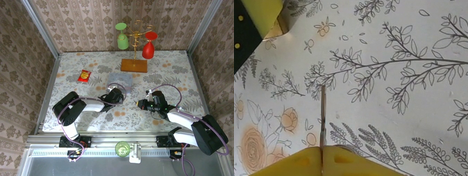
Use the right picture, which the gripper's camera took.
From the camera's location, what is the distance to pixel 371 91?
0.153 m

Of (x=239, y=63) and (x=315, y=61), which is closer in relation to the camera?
(x=239, y=63)

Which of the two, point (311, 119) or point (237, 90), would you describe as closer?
point (311, 119)

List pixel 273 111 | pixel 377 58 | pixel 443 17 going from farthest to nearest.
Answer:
1. pixel 273 111
2. pixel 377 58
3. pixel 443 17

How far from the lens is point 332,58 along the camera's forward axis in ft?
0.562

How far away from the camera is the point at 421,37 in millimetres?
135

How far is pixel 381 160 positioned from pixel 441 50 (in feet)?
0.209

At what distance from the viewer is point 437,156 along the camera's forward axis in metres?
0.130

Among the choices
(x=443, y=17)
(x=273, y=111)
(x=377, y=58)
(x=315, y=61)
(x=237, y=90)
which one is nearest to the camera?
(x=443, y=17)

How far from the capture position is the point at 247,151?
0.765 ft

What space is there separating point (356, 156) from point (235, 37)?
11.1 cm

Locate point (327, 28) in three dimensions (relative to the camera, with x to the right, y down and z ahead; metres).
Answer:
(-0.015, -0.039, 0.174)

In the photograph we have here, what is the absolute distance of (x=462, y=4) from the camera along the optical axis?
12.2cm

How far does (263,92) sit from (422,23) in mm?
142

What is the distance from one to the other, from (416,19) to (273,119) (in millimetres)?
132

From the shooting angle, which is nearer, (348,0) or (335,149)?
(335,149)

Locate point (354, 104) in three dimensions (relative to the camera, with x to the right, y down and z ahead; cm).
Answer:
(0.2, 0.9, 16.0)

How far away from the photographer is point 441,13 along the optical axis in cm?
12.8

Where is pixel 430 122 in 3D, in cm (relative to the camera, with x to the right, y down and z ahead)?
(3.6, 1.6, 13.2)

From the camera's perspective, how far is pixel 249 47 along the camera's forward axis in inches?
6.30

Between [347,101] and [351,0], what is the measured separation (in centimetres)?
6.1

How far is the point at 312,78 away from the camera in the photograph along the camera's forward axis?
18.3 cm

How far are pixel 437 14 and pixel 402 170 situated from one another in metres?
0.077
